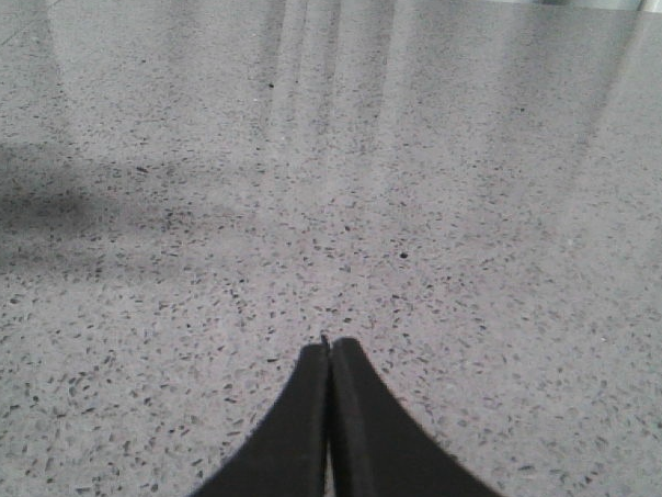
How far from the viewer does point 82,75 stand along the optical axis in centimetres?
33.8

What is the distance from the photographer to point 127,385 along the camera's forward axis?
0.16 m

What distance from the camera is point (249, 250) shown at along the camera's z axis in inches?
8.53

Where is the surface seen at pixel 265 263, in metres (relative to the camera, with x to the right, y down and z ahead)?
(-0.026, 0.006, 0.211)

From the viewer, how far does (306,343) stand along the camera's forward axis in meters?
0.18

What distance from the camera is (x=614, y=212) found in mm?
260

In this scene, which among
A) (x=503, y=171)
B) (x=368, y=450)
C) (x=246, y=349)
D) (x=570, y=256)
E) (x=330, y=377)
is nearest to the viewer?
(x=368, y=450)

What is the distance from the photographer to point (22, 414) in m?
0.15

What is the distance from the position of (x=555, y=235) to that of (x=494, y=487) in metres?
0.13

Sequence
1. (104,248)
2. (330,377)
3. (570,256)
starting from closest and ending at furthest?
(330,377)
(104,248)
(570,256)

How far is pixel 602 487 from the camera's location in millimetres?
151

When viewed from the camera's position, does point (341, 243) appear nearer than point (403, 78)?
Yes

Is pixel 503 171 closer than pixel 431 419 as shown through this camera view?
No

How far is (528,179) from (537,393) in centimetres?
13.9

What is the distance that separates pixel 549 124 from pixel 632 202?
0.09 meters

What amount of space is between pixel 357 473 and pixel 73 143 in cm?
25.6

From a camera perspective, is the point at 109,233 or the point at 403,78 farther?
the point at 403,78

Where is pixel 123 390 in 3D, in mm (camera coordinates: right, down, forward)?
(-62, 42, 162)

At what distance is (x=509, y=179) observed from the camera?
0.912 feet

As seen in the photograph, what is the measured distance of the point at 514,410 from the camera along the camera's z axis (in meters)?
0.17

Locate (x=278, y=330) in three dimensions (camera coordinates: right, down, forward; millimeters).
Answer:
(-18, 28, 184)

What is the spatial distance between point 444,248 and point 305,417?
15.6cm

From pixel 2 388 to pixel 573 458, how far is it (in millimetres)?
167
